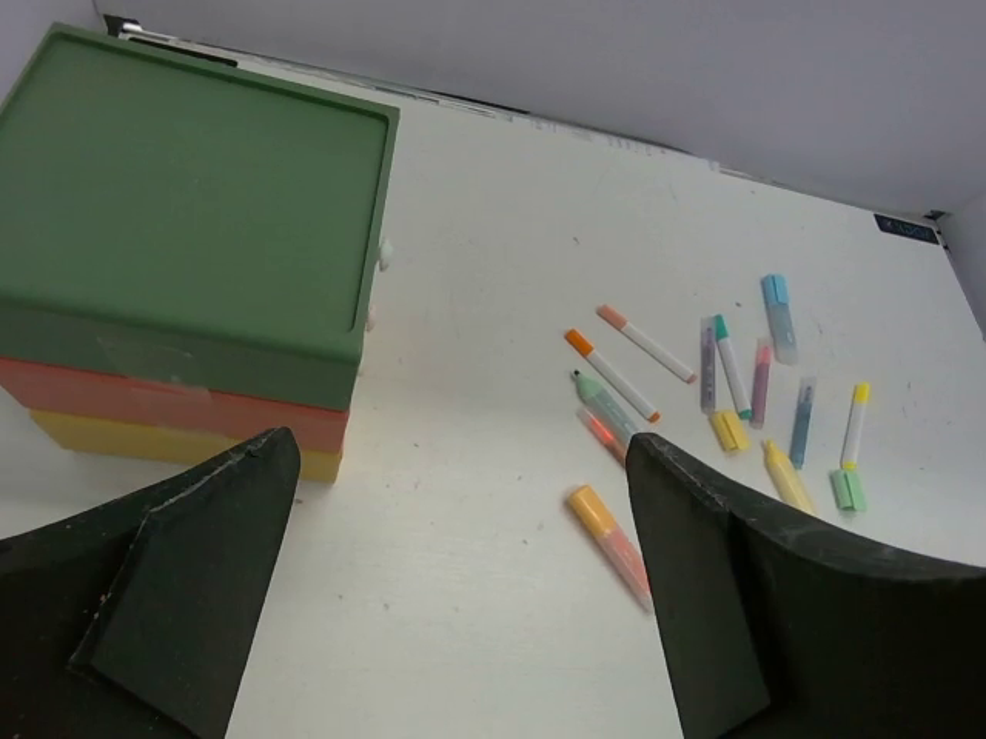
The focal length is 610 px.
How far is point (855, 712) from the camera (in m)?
0.062
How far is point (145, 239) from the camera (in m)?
0.300
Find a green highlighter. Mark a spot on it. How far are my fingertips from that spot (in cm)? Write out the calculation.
Where the fingertips would meet: at (459, 443), depth ~ 14.9 cm
Green highlighter: at (848, 485), depth ~ 61.3 cm
Ahead = object depth - fingertip depth = 61.3 - 14.9 = 46.4 cm
Right of the fingertips ~ 38.1 cm
Down from the fingertips ~ 9.6 cm
Straight-line distance = sqrt(ahead**2 + right**2 + down**2) = sqrt(46.4**2 + 38.1**2 + 9.6**2) = 60.8 cm
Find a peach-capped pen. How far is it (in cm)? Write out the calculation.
Position in the image: (607, 311)
Edges: (599, 306), (694, 380)
Size in pixels = sqrt((694 - 599)**2 + (380 - 306)**2) = 120 px
Real size ~ 12.5 cm
Depth = focal length * real size / size in pixels = 610 * 12.5 / 120 = 63.5 cm
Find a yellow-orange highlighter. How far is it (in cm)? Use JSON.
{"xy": [590, 508], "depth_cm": 51.7}
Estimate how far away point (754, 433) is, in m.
0.622
